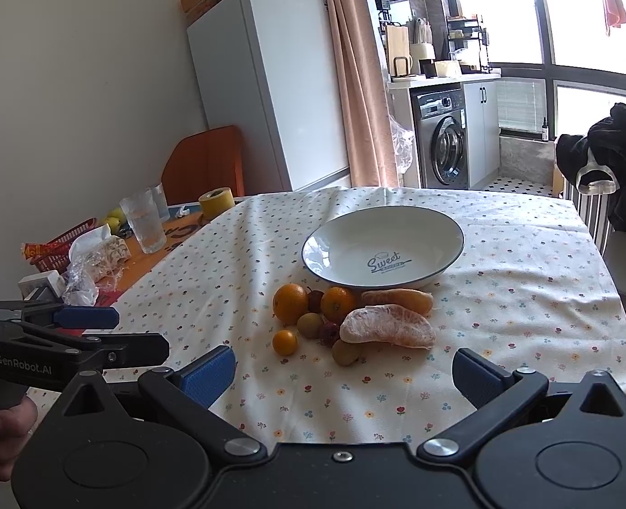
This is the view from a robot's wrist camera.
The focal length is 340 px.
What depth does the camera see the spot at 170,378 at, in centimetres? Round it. 9
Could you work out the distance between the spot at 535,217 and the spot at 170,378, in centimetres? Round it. 55
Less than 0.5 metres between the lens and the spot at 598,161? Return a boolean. False
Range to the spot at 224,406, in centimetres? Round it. 29
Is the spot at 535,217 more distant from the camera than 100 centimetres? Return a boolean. False
